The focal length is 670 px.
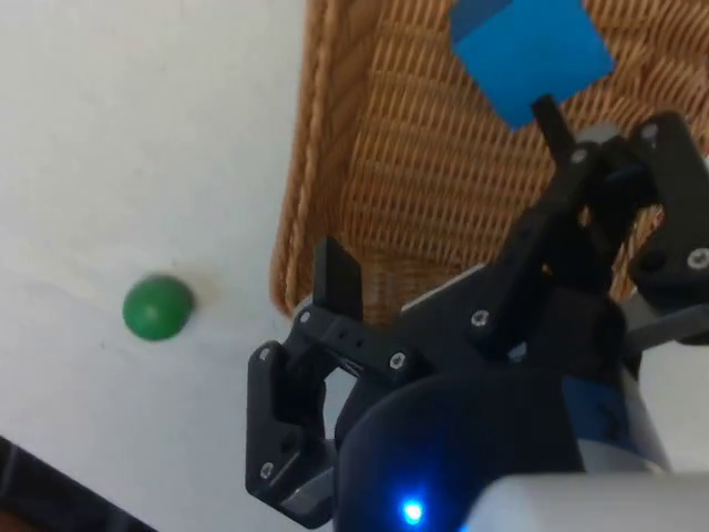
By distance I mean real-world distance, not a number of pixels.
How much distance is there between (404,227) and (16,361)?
1.129 ft

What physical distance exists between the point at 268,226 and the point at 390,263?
0.08m

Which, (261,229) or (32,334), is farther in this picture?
(32,334)

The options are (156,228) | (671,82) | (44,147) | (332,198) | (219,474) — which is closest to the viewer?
(671,82)

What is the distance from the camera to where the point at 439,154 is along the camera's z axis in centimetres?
37.3

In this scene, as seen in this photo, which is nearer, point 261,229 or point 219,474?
point 261,229

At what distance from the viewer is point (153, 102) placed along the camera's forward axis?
1.266 feet

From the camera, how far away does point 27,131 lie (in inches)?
15.99

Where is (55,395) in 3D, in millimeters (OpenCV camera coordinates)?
(-250, 97, 564)

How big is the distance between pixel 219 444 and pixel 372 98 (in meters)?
0.35

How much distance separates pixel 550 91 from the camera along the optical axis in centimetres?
28.9

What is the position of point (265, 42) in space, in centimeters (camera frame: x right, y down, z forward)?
(-4.8, -12.4, 35.8)

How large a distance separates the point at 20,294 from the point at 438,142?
0.33 meters

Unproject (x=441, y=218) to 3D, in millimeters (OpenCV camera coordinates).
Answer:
(50, -35, 398)

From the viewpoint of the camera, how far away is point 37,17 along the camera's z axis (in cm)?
36.1

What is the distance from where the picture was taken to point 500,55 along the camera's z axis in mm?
281

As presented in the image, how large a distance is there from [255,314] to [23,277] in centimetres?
16.5

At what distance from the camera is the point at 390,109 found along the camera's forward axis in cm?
35.9

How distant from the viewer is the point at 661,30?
1.047 ft

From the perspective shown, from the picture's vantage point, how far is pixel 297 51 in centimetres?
35.9

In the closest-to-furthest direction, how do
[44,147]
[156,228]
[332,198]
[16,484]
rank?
[332,198]
[44,147]
[156,228]
[16,484]

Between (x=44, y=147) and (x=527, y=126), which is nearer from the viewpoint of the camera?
(x=527, y=126)

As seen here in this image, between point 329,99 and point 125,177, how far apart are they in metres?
0.17
